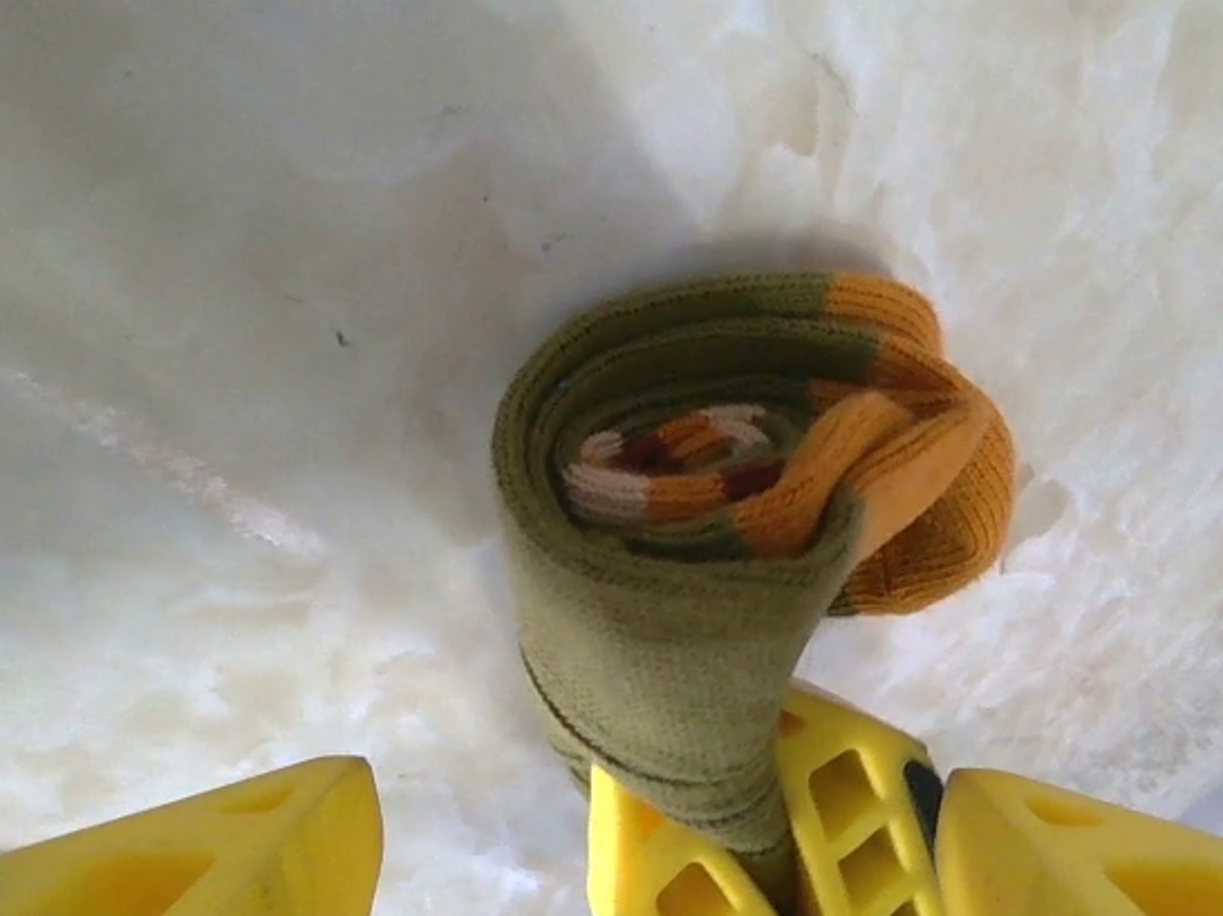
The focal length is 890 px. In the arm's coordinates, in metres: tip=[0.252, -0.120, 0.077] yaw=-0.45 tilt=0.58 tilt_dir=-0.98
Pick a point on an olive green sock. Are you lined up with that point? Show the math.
Olive green sock: at (713, 502)
Going straight down, the gripper lands at: (532, 596)
Offset right in the picture ≈ 0.024 m
Offset up in the picture ≈ 0.010 m
Picture right, in the arm's axes = (cos(yaw), sin(yaw)) = (cos(-0.45), sin(-0.45)) = (0.900, -0.435)
Picture up, in the arm's axes = (-sin(yaw), cos(yaw)) = (0.435, 0.900)
Move = offset right × picture right + offset up × picture up = 0.024 × (0.900, -0.435) + 0.010 × (0.435, 0.900) = (0.026, -0.001) m
New position = tip + move = (0.252, -0.120) + (0.026, -0.001) = (0.278, -0.121) m
Length of the move = √(0.026² + (-0.001)²) = 0.026 m
Lined up (within 0.02 m)? 0.026 ≥ 0.02, so no
